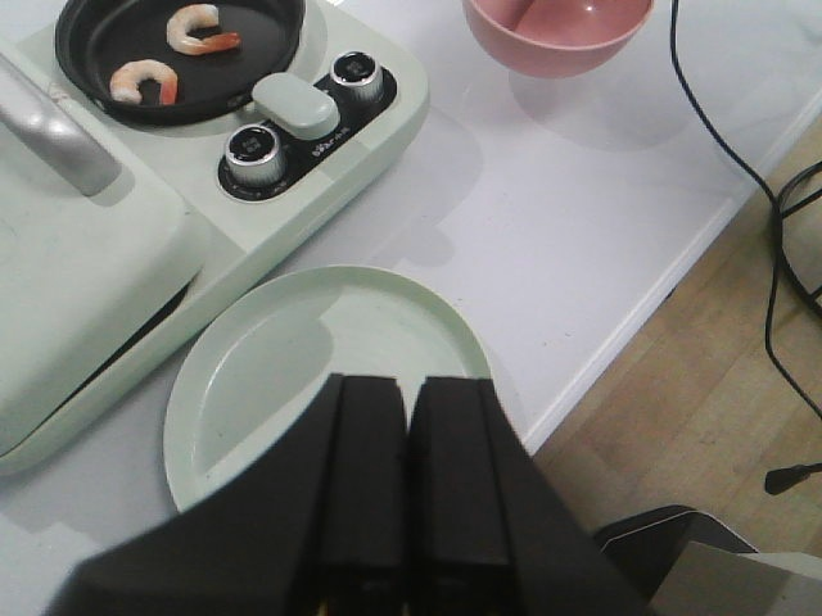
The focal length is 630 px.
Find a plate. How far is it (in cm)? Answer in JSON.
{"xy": [349, 320], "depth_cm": 39.0}
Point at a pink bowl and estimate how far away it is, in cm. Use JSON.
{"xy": [595, 25], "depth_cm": 49.3}
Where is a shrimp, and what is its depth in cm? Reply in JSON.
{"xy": [221, 44], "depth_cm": 44.0}
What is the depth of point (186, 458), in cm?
34.6
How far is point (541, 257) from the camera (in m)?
0.415
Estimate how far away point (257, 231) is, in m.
0.360
